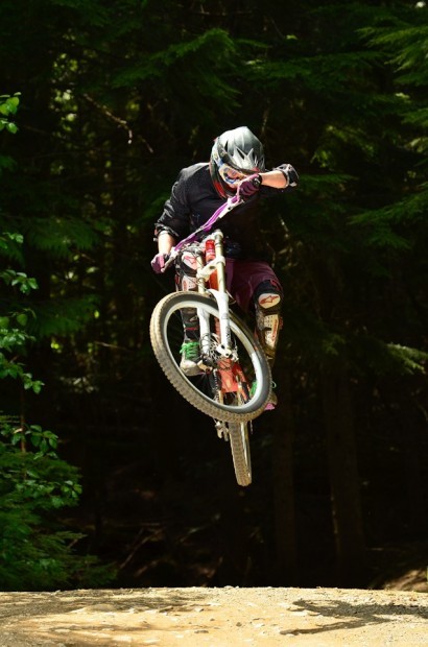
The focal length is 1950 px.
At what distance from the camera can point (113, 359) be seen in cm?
4056

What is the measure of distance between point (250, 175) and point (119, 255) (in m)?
13.3

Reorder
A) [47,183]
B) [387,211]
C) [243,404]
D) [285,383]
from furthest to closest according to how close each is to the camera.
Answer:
[285,383]
[47,183]
[387,211]
[243,404]

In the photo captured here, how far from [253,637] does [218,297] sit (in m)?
2.60

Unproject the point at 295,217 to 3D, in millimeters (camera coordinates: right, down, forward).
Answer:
(906, -1171, 21547)

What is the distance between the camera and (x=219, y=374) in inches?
450

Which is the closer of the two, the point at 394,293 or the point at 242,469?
the point at 242,469

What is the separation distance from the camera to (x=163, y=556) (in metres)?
34.1

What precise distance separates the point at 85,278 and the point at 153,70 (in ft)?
55.7

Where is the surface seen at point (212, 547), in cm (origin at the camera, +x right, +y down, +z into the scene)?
(-3, 387, 3366)

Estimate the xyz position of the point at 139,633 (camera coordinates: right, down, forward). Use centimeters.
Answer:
(-49, 203, 1272)

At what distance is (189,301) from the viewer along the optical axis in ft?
38.0

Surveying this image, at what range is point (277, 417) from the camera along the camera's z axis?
2791 cm

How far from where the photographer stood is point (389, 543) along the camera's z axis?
30906 mm

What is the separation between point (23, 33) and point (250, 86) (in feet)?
8.97

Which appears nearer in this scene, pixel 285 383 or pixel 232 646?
pixel 232 646

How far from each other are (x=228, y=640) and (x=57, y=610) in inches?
84.5

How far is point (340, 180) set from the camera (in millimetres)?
20141

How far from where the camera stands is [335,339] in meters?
22.5

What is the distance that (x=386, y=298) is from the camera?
98.5 feet

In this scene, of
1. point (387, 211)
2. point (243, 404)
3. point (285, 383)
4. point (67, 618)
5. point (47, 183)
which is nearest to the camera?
point (243, 404)

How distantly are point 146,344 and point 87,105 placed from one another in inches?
372

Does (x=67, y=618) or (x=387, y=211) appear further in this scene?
(x=387, y=211)
